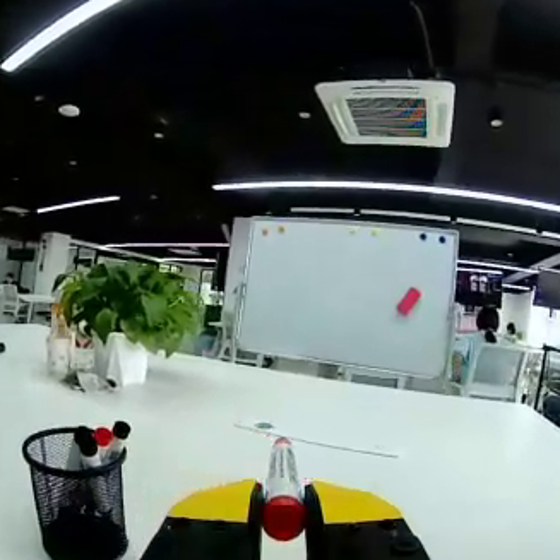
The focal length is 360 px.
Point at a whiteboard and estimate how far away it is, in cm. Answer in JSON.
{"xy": [324, 286], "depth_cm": 146.9}
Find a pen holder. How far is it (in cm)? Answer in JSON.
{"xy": [77, 500], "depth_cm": 21.4}
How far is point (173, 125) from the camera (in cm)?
310.7
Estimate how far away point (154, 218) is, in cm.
503.5
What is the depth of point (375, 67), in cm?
201.2
